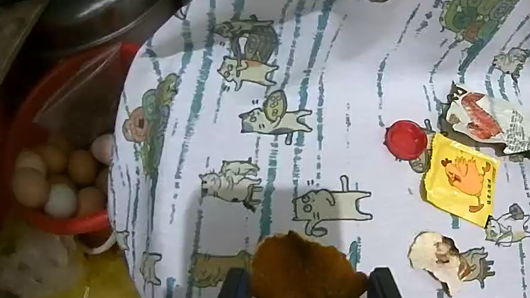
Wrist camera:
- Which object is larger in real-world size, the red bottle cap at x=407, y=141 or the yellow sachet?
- the yellow sachet
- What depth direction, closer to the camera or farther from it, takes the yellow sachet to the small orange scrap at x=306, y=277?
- closer
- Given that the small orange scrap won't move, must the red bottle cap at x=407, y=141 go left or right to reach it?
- left
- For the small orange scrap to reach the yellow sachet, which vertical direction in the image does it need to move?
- up
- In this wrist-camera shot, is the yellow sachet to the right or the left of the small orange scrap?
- right
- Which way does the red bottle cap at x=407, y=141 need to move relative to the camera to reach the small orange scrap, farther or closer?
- closer
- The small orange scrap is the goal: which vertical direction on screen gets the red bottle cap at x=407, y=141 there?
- down
